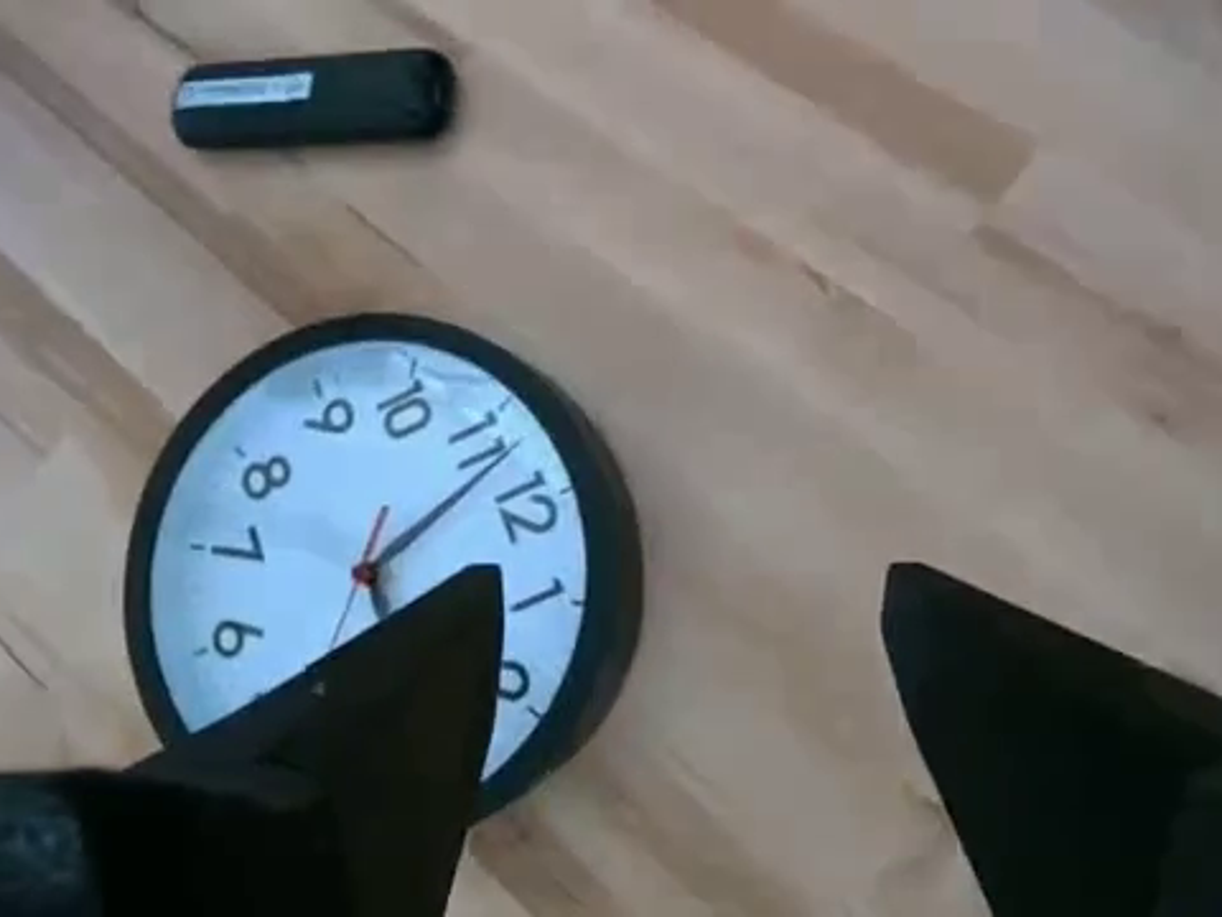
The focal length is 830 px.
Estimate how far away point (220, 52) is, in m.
0.412
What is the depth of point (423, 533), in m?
0.321
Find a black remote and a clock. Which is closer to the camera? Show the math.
Black remote: pixel (372, 98), depth ≈ 36.4 cm
Clock: pixel (385, 459), depth ≈ 32.9 cm
Comparison: 32.9 < 36.4
Answer: clock
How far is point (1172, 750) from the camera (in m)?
0.061
